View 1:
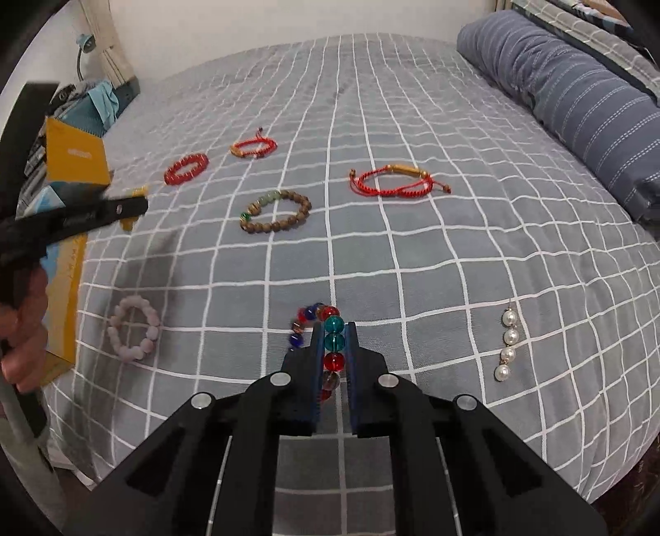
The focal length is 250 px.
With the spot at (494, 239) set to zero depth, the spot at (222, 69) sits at 46.3 centimeters.
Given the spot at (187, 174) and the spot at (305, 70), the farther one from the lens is the spot at (305, 70).
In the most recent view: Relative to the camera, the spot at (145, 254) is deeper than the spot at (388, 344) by 5.9 centimeters.
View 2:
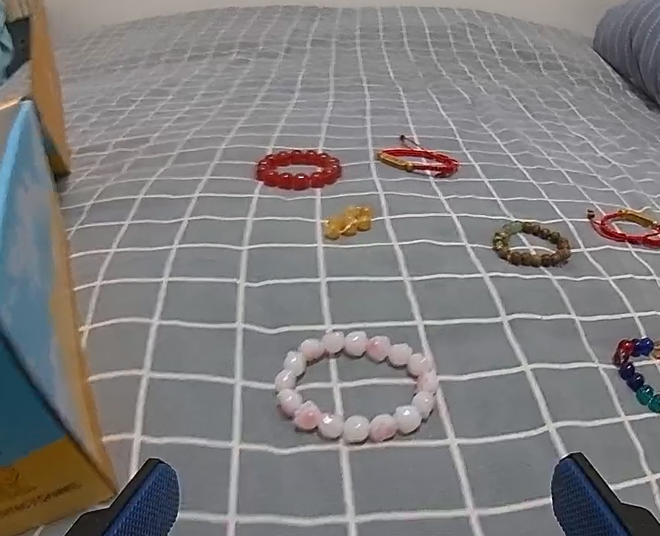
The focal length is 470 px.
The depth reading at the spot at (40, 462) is 14.0 centimeters.
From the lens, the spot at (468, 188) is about 38.9 centimeters away.
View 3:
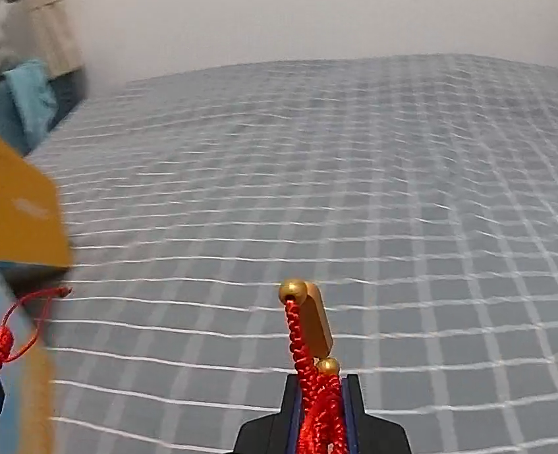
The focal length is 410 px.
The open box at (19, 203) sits 35.6 centimeters from the camera.
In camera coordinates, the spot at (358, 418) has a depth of 8.4 centimeters.
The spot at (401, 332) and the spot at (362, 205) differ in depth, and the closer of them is the spot at (401, 332).
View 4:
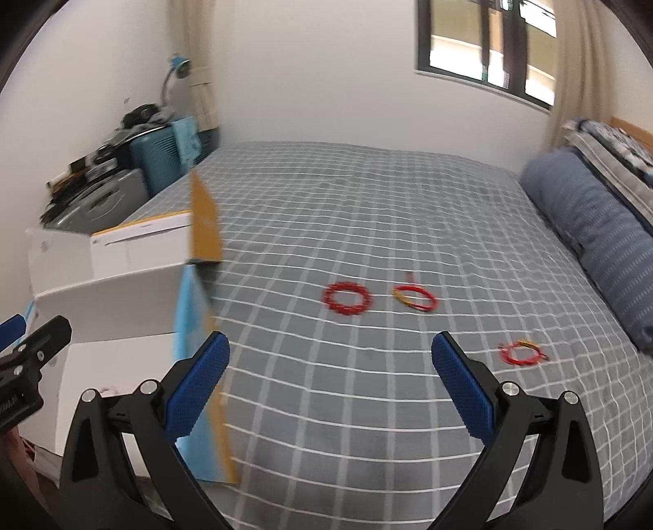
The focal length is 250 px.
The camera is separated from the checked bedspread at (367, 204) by 69.9 centimeters.
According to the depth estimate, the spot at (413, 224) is 61.4 centimeters from the camera.
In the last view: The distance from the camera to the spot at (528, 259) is 50.5 centimeters.
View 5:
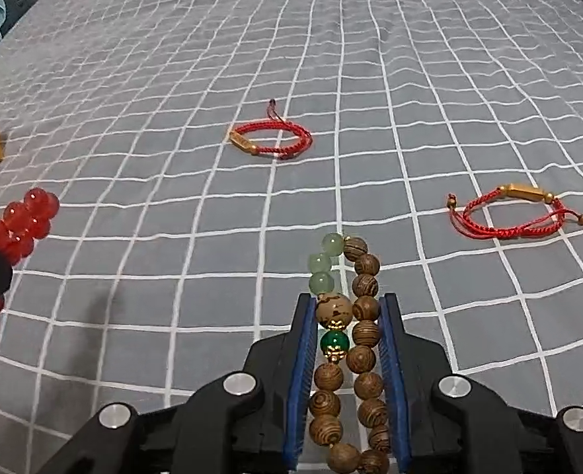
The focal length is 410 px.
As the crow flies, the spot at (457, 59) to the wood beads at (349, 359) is 44.7 centimeters.
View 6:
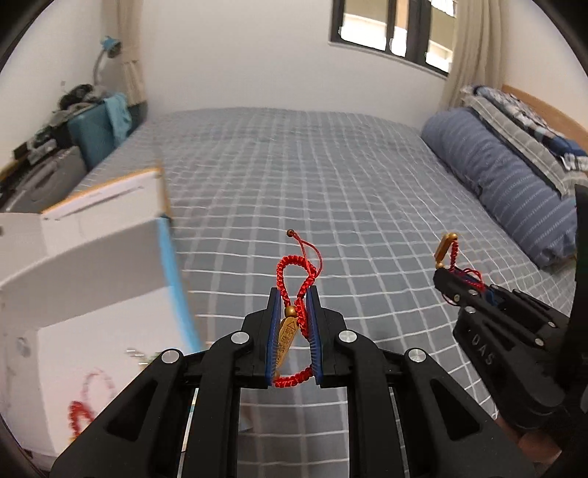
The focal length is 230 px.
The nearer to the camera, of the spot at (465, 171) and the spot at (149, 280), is the spot at (149, 280).
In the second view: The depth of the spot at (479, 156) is 45.9 centimeters.
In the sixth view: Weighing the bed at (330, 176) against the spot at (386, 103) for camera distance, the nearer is the bed at (330, 176).
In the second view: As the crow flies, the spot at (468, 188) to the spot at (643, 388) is 23.0 centimeters.
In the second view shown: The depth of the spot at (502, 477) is 17.5 centimeters.
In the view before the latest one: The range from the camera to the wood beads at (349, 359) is 10.4 centimeters.
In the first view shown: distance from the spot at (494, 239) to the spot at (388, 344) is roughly 13.5 centimeters
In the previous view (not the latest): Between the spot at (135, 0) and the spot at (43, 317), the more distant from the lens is the spot at (135, 0).
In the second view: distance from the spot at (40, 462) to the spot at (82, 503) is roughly 3.8 centimeters
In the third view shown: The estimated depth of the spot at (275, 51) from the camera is 110.1 centimeters.
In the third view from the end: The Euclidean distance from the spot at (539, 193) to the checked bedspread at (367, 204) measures 70.1 centimeters.
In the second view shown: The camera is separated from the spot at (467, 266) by 28.9 centimeters.
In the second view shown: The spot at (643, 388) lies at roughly 21.1 centimeters from the camera.
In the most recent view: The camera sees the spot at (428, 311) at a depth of 29.3 centimeters.
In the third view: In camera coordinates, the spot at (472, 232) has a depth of 43.1 centimeters.
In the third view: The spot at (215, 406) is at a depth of 27.7 centimeters.
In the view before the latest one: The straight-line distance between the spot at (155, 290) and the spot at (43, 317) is 9.2 centimeters.
